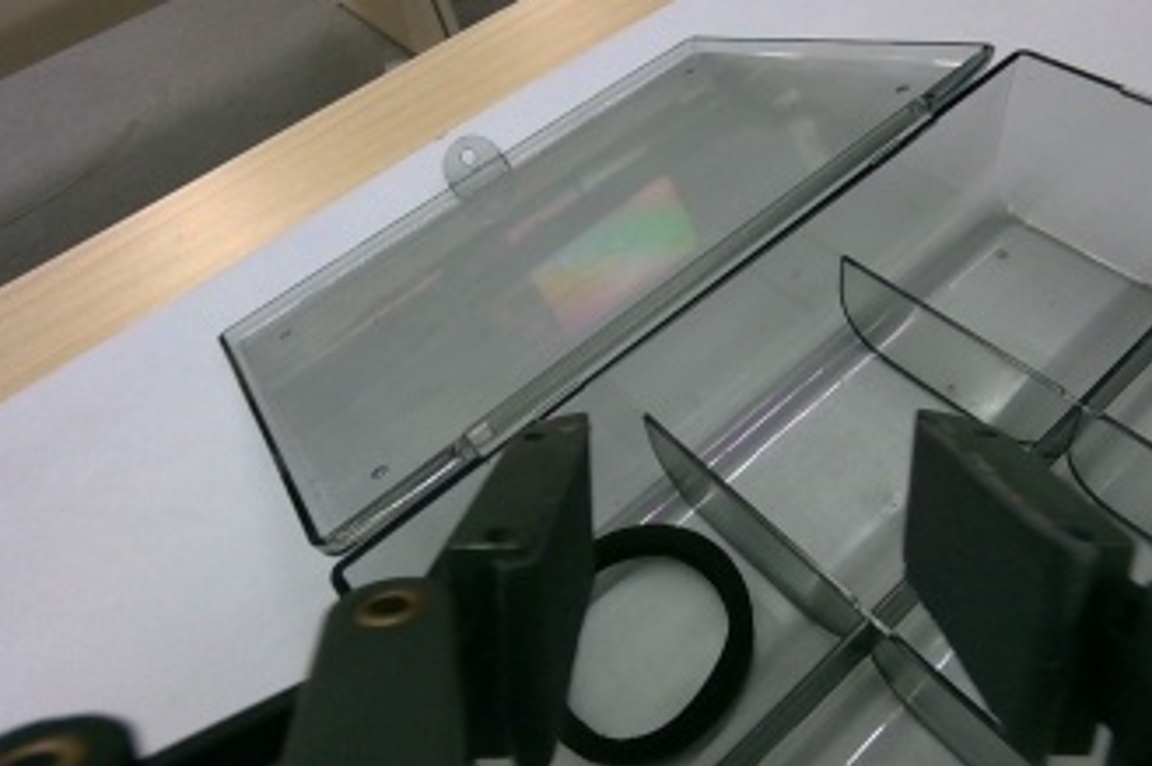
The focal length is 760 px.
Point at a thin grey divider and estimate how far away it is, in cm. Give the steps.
Location: (719, 501)
Opposite edges: (653, 445), (852, 627)
Apparent size = sqrt((852 - 653)**2 + (627 - 445)**2) = 270 px
Physical size ~ 5.4 cm
Depth = focal length * physical size / apparent size = 760 * 5.4 / 270 = 15.2 cm
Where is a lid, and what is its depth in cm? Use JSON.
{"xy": [460, 323], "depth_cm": 21.3}
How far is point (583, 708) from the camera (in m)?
0.146
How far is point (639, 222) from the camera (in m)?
0.226
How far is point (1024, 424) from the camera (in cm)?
15.8
